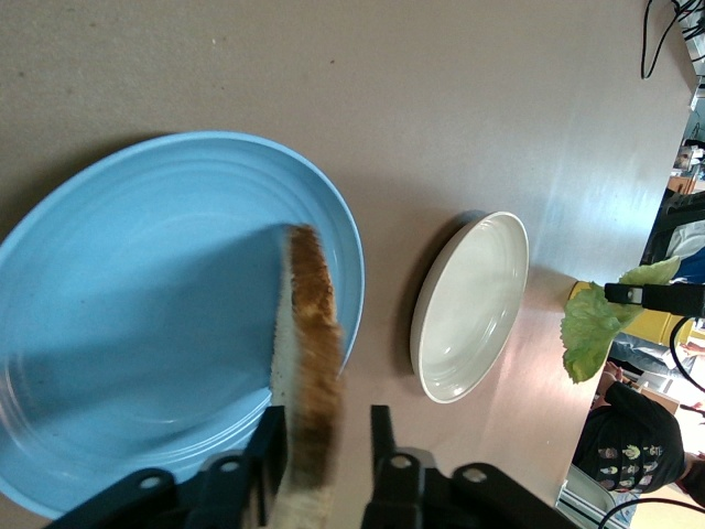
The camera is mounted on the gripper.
closer: the blue plate at (131, 309) or the spot at (564, 434)	The blue plate at (131, 309)
distance camera to the spot at (67, 220)	0.16m
viewer distance to the spot at (117, 121)	0.18m
slice pixel	(310, 321)
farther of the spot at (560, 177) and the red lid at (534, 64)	No red lid in this image
